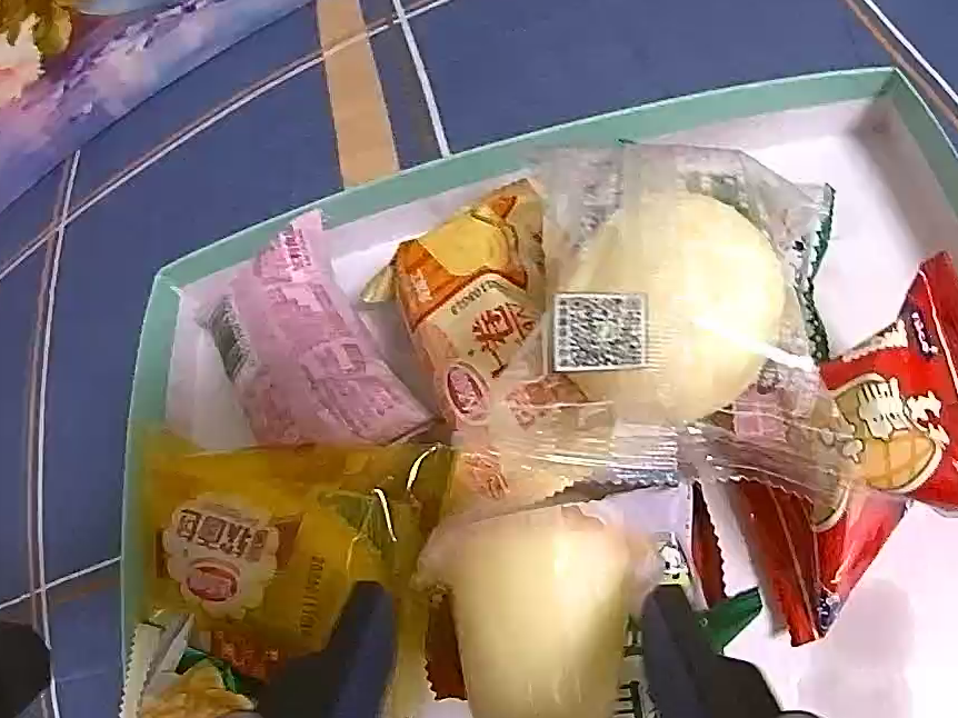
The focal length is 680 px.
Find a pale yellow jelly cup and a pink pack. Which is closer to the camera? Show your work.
Pale yellow jelly cup: at (539, 637), depth ≈ 10.3 cm
Pink pack: at (306, 348), depth ≈ 19.7 cm
Depths: 10.3 < 19.7
Closer: pale yellow jelly cup
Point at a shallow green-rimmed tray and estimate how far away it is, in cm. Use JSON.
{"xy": [945, 170], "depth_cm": 17.5}
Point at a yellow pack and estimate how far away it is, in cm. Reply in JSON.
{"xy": [267, 537], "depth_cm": 16.3}
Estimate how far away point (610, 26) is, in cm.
26.1
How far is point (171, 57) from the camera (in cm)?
33.7
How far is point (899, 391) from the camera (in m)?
0.133
